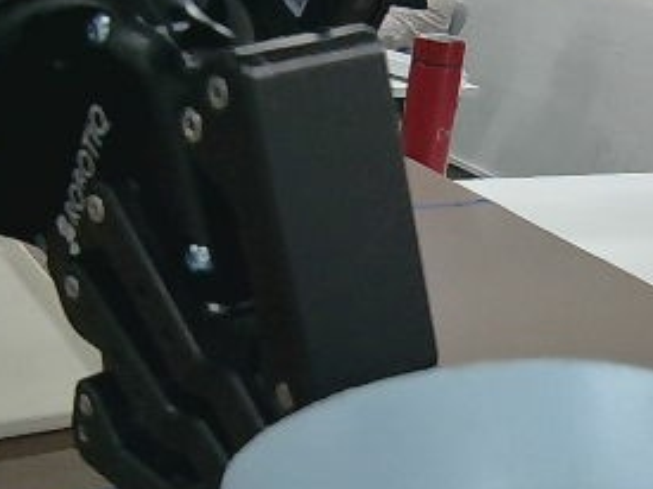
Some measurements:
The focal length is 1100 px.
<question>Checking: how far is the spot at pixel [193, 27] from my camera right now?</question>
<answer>roughly 0.219 metres</answer>
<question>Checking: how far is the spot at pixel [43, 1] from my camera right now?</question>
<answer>roughly 0.216 metres</answer>
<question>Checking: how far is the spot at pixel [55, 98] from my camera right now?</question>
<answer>roughly 0.232 metres</answer>
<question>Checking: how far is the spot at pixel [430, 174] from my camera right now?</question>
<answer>roughly 1.218 metres</answer>
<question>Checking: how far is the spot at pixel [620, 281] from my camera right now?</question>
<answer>roughly 0.945 metres</answer>
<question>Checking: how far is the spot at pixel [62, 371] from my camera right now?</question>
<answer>roughly 0.666 metres</answer>
